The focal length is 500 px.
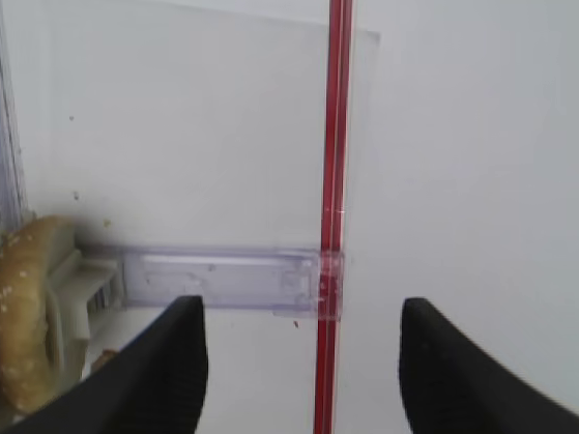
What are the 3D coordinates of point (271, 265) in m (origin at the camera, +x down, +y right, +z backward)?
(0.026, -0.009, -0.271)

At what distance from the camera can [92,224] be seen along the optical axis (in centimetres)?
26.6

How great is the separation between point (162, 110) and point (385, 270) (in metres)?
0.141

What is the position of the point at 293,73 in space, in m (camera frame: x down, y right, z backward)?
(-0.069, 0.002, -0.239)

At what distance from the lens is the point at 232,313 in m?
0.281

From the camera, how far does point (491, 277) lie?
10.63 inches

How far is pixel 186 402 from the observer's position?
0.105 metres

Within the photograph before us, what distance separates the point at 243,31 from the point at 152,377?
7.34 inches

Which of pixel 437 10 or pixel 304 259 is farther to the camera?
pixel 304 259

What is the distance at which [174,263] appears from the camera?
272 millimetres

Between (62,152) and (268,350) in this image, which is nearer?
(62,152)

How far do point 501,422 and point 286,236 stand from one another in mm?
199

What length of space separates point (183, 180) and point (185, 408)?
0.166m

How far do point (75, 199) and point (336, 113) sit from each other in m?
0.139

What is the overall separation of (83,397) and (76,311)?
167 mm

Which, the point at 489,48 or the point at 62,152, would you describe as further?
the point at 62,152

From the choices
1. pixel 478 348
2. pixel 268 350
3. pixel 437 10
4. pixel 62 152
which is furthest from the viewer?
pixel 268 350

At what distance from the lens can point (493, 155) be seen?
0.249 meters

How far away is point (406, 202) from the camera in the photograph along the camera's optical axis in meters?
0.258

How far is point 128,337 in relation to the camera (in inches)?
11.29

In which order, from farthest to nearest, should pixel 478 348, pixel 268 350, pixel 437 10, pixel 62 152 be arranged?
pixel 268 350 > pixel 62 152 > pixel 437 10 > pixel 478 348

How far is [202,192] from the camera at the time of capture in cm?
25.9

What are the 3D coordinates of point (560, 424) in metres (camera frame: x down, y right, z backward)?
(0.028, 0.037, -0.069)
